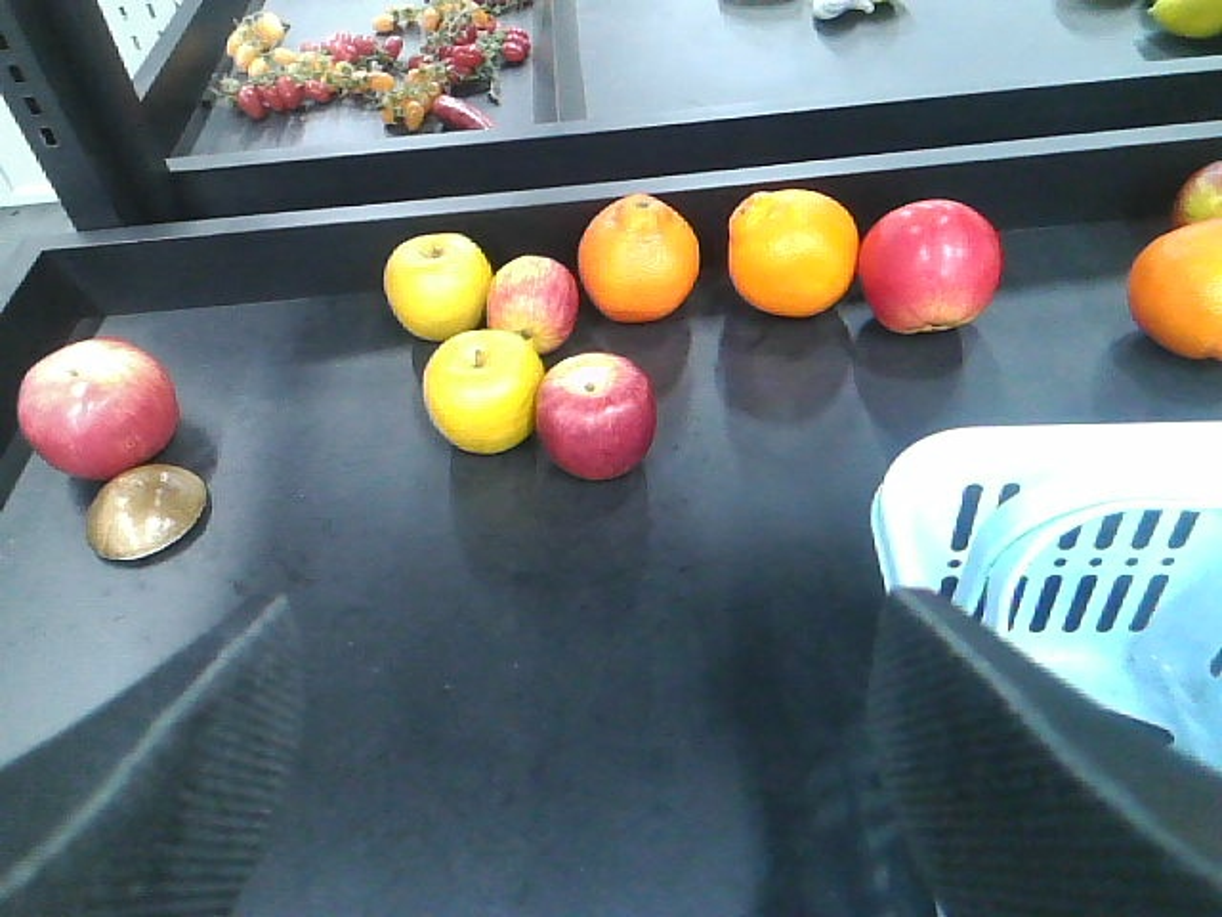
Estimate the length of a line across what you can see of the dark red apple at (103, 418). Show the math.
Actual span ≈ 8.7 cm
Edge pixels: (67, 345), (128, 467)
Span in pixels = √((128 - 67)² + (467 - 345)²) = 136 px
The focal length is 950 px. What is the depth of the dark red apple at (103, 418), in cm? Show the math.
Distance = focal length · actual span / span in pixels = 950 · 8.7 / 136 = 60.8 cm
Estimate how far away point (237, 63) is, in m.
1.074
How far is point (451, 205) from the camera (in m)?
0.740
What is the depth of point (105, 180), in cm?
73.8
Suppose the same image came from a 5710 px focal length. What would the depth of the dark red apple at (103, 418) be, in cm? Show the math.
Distance = focal length · actual span / span in pixels = 5710 · 8.7 / 136 = 365.3 cm
